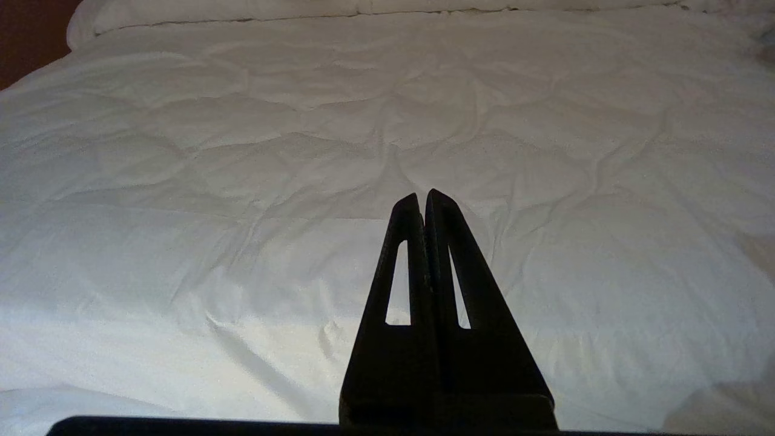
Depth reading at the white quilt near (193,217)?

0.495m.

